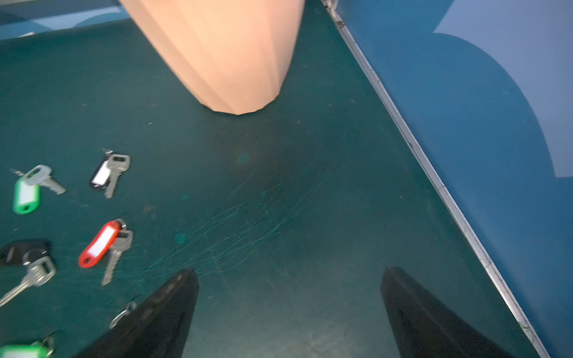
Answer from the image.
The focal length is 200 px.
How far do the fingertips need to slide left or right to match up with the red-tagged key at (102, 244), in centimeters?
21.8 cm left.
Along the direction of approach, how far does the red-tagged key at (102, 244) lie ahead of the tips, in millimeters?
Approximately 108 mm.
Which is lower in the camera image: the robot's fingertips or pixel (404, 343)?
Pixel (404, 343).
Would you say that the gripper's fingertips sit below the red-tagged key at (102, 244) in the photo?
Yes.
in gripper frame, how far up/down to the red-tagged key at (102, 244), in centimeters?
8.6 cm down.
